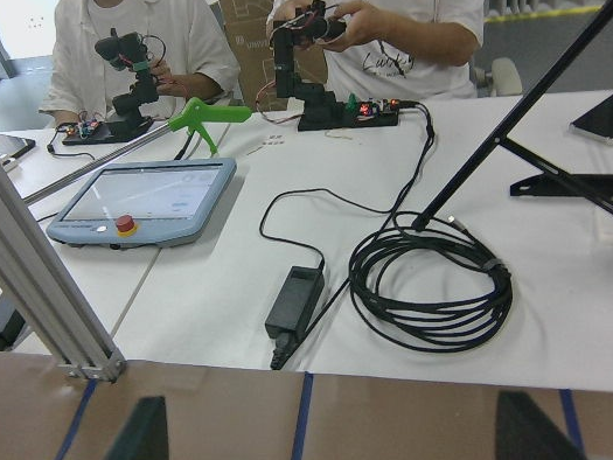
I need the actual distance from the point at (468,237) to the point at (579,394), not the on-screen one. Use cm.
28.3 centimetres

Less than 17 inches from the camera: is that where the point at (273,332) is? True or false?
False.

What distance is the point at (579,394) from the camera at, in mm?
About 488 millimetres from the camera.

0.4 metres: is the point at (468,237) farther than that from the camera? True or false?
True.

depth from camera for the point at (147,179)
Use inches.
Close to 38.7 inches.

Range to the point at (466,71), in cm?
The camera is 129.9 centimetres from the point at (466,71).

